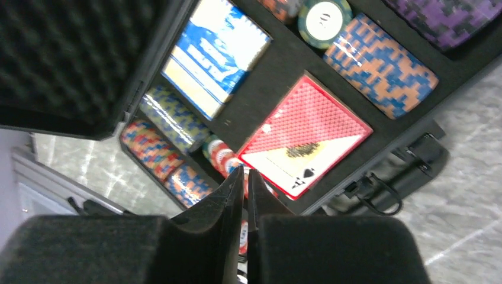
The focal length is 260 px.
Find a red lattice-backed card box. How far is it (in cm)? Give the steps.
Location: (311, 131)
Opposite edges: (271, 182), (339, 101)
Size in the image = √((339 - 271)² + (182 - 101)²) = 106 px
Actual size ≈ 9.1 cm
Distance = focal length × actual size / size in the image = 260 × 9.1 / 106 = 22.3 cm
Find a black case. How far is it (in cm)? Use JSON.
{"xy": [86, 49], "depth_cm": 24.0}
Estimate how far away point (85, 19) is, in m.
0.22
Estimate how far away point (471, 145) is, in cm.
21.9
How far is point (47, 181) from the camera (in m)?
0.48
